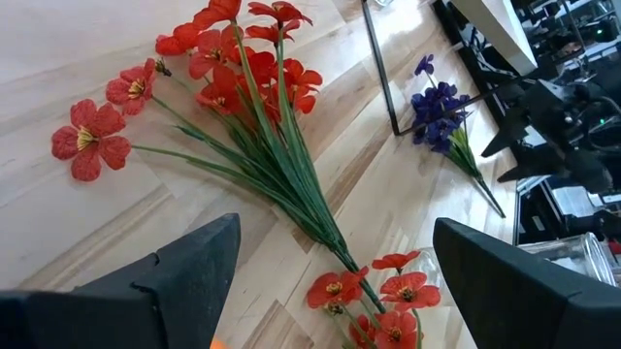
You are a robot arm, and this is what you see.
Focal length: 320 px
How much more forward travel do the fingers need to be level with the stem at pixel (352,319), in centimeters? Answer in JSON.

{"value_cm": 8.6}

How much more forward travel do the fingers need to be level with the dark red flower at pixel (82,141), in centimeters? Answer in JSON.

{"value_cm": 4.7}

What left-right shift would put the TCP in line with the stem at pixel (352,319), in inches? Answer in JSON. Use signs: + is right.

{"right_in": 0.7}

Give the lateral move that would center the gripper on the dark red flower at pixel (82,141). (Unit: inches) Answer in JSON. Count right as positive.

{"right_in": -4.7}

